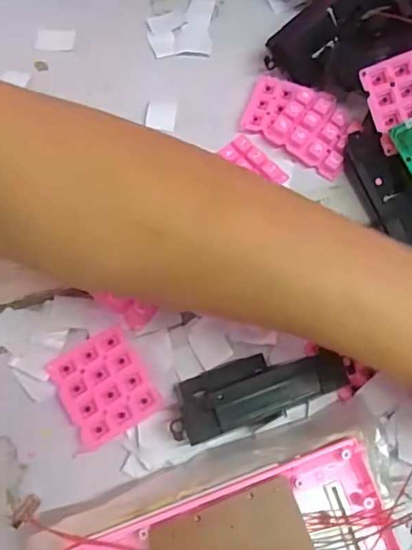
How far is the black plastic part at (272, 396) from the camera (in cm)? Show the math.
Edge pixels: (179, 420), (347, 369)
True size ≈ 10.3 cm
Size in pixels = √((347 - 179)² + (420 - 369)²) = 176 px
Focal length ≈ 520 px
Distance from the camera = focal length × true size / size in pixels = 520 × 10.3 / 176 = 30.4 cm
